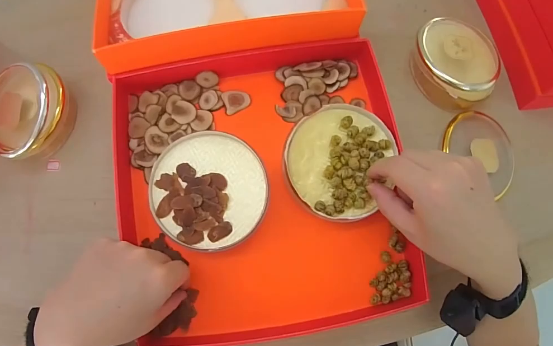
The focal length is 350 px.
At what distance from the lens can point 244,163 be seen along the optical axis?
0.333 meters

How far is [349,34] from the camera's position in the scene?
35.0cm

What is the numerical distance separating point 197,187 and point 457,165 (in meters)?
0.232

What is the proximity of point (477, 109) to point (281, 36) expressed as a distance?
0.277 meters

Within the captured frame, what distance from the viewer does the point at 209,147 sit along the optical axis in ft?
1.105

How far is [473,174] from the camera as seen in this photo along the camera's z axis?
248mm

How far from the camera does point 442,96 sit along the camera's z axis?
0.392 m

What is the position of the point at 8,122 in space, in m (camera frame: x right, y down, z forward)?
(-0.317, -0.053, 0.316)

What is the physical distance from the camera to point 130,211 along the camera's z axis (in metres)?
0.356

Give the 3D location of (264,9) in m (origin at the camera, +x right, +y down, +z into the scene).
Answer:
(-0.012, -0.194, 0.379)

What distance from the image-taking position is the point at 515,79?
40.4cm

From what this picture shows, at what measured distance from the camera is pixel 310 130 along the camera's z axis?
34.1 centimetres

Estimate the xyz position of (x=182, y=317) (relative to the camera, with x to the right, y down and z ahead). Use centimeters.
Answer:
(-9.6, 15.4, 33.2)

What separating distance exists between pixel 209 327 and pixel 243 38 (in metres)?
0.300

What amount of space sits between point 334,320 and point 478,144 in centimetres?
26.6

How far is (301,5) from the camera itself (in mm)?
378
